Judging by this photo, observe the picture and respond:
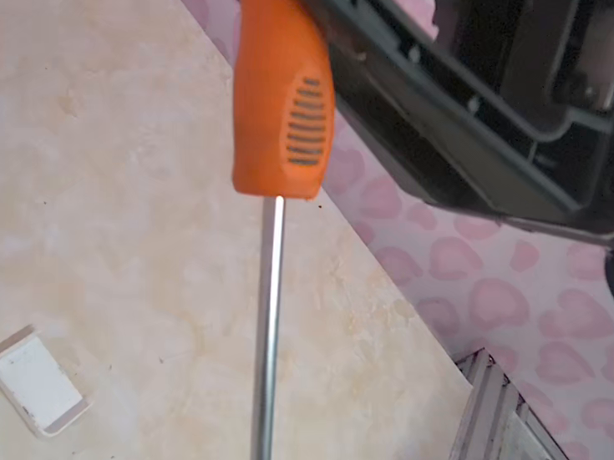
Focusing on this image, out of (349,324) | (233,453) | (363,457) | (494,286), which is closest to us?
(233,453)

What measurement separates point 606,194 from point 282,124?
69mm

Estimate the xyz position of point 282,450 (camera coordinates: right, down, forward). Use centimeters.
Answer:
(-2.1, 16.1, 43.0)

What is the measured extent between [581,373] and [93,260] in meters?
0.576

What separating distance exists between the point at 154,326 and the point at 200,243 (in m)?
0.095

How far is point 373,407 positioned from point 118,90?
1.188ft

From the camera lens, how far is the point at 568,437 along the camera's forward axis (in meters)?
0.716

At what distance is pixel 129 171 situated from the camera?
46.8cm

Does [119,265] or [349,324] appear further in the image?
[349,324]

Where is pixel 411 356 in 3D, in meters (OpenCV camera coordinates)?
(0.109, 0.129, 0.604)

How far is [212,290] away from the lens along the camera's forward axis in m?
0.462

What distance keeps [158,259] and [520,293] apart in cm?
44.7

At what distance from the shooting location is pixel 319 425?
1.537ft

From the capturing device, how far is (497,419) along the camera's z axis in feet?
2.167

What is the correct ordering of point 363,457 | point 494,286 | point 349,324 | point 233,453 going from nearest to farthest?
point 233,453
point 363,457
point 349,324
point 494,286

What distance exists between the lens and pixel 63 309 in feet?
1.199

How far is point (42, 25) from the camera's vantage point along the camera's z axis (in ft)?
1.585

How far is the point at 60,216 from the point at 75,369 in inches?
4.31

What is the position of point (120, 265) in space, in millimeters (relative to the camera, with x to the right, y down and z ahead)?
(-142, 26, 414)

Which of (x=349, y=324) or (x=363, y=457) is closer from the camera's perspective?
(x=363, y=457)

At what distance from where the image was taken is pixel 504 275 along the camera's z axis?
68.3cm

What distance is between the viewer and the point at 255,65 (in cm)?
10.8
